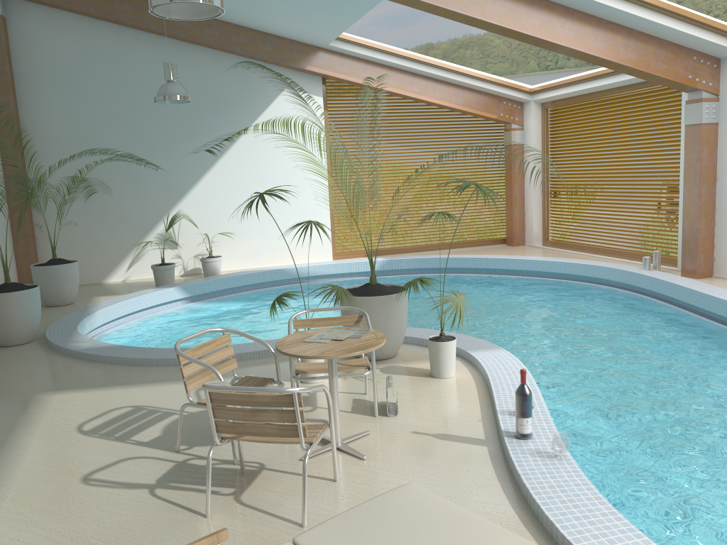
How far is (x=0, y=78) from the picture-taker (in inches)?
409

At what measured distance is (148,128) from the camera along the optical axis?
11.5 meters

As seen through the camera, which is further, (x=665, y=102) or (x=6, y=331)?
(x=665, y=102)

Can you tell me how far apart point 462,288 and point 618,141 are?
402 cm

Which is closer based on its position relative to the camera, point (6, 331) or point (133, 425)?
point (133, 425)

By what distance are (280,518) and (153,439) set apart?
1.52 metres

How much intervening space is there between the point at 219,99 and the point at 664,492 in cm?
1024

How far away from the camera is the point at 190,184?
11.8 m

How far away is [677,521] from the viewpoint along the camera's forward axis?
11.6ft

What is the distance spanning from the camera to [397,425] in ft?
14.5

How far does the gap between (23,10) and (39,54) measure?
733 millimetres

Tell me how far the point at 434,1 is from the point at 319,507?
19.7 ft

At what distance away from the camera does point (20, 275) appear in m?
10.9

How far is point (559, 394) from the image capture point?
5.56 meters

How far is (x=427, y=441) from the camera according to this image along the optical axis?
413cm

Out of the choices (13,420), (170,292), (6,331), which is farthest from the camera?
(170,292)

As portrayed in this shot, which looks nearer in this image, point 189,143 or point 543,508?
point 543,508

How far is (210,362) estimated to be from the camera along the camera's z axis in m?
4.31

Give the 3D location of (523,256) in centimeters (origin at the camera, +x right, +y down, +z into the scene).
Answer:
(296, -30, 1166)

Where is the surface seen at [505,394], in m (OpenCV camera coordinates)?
(1.05, 0.91, 4.69)

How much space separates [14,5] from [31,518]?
10.1m

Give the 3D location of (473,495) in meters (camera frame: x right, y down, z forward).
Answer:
(0.60, 1.21, 3.42)

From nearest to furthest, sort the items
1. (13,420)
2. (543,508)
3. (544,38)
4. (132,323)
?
(543,508) < (13,420) < (544,38) < (132,323)
